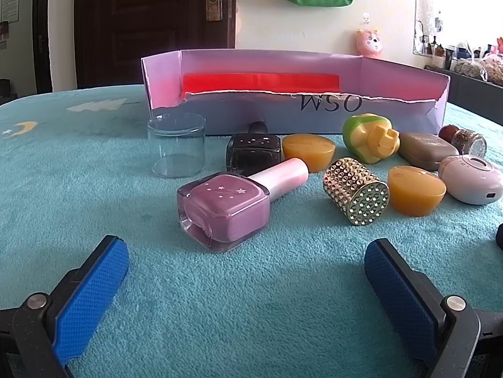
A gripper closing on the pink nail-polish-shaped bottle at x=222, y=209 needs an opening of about 1.2 in.
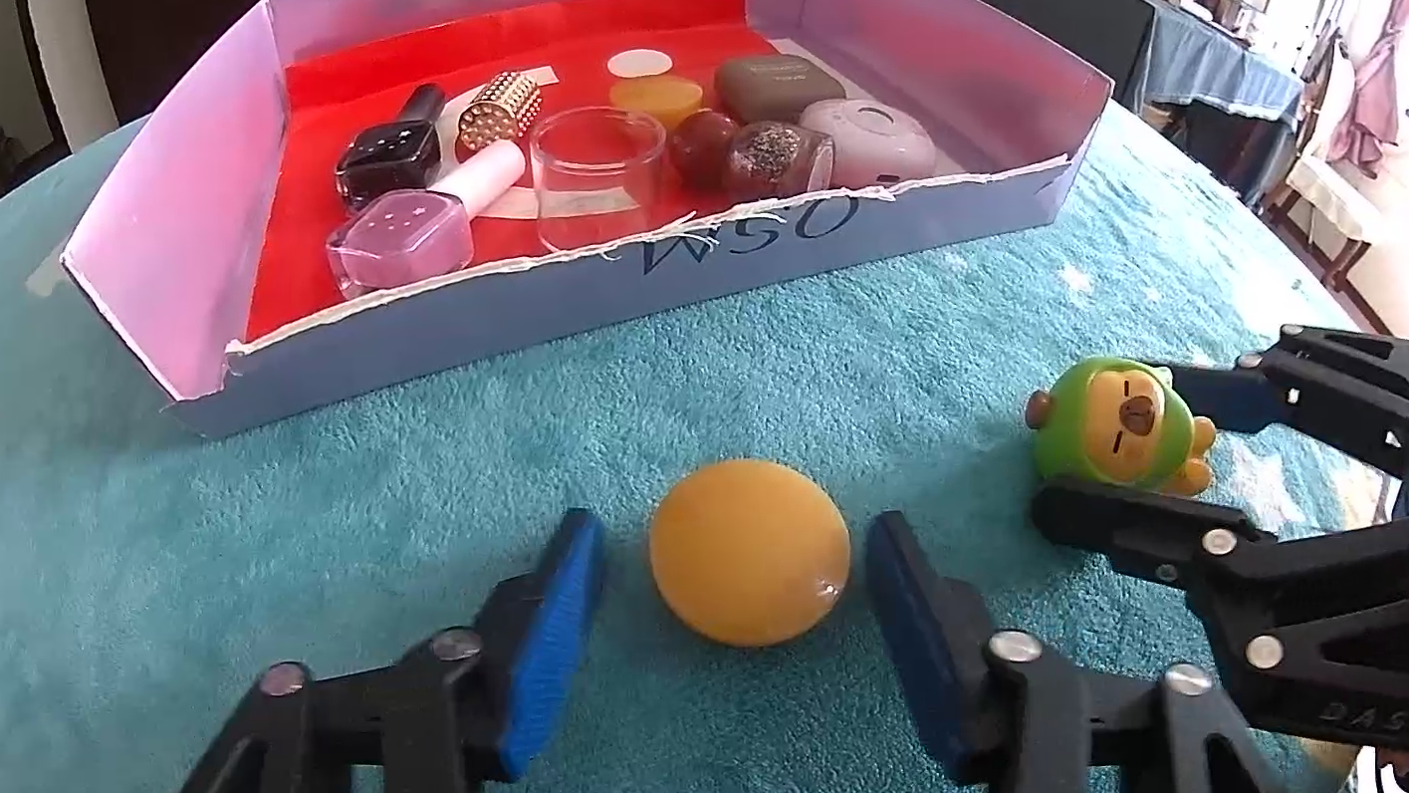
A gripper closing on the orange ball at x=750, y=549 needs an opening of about 1.4 in.
